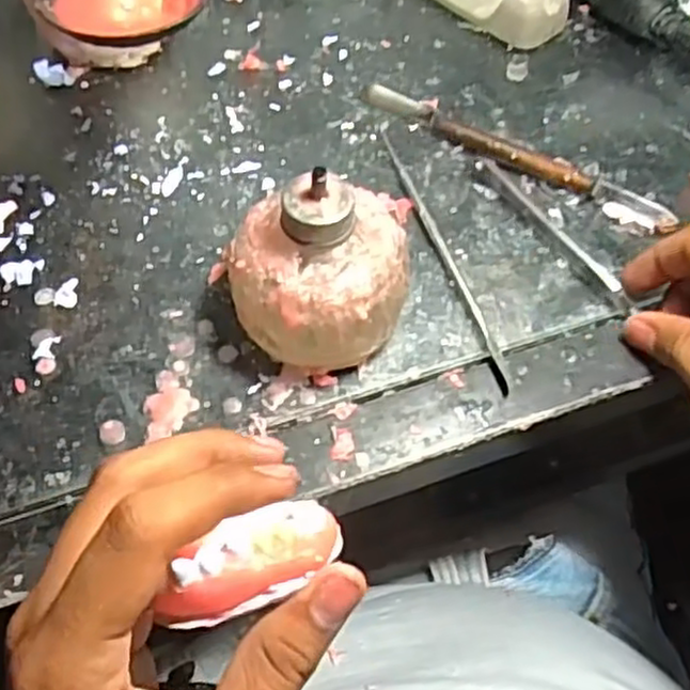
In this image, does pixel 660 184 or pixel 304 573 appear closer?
pixel 304 573

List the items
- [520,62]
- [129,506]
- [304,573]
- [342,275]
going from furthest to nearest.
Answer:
1. [520,62]
2. [342,275]
3. [304,573]
4. [129,506]

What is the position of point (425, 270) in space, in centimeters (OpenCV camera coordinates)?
(3.8, -3.6, 36.7)

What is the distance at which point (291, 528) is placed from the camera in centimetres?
23.0

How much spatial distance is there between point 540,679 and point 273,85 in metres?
0.323

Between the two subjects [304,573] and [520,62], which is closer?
[304,573]

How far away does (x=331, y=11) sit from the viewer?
0.462 metres

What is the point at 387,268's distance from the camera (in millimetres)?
309

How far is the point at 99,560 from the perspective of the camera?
0.200m

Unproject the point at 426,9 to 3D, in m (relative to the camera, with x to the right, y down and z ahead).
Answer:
(0.050, -0.206, 0.464)

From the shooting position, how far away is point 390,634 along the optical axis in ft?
1.156

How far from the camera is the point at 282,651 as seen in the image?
0.726 feet

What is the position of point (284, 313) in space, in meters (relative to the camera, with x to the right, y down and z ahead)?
(-0.024, -0.013, 0.303)

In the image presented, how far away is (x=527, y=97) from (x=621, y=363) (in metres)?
0.168

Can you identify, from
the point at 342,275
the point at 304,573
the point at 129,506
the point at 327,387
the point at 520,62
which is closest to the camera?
the point at 129,506

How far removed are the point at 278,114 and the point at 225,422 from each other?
0.603 feet

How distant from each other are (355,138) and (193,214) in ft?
0.321

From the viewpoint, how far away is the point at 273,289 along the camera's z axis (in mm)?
302

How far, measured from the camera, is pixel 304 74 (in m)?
0.431

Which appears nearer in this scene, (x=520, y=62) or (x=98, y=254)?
(x=98, y=254)

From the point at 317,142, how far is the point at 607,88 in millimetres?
167

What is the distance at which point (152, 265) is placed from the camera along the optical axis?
0.362 metres

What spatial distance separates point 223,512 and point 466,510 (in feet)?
0.803
